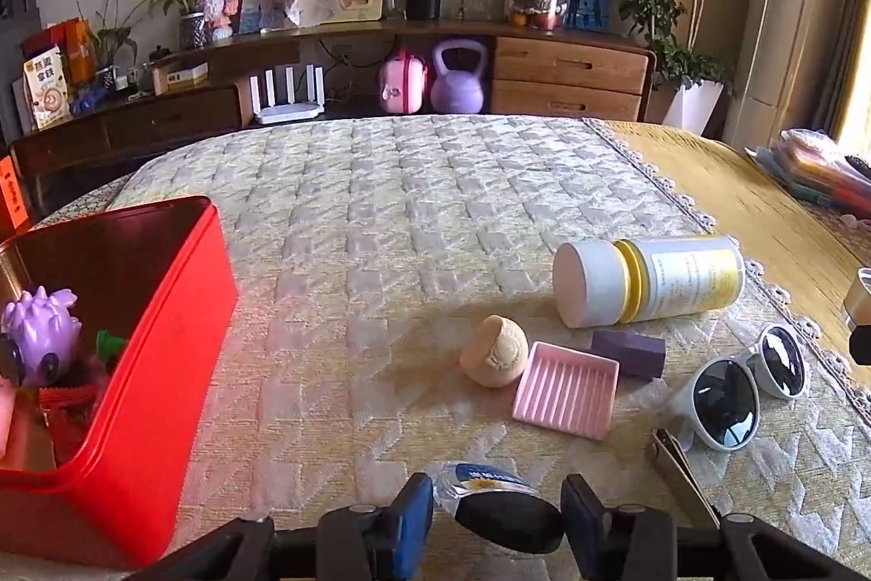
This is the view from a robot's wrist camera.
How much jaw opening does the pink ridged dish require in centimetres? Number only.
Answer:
4.3
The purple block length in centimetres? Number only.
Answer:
3.7
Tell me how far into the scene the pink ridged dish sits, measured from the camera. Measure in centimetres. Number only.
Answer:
22.6
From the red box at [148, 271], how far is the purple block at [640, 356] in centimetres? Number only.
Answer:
28.7
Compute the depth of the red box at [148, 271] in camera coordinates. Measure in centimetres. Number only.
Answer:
24.8
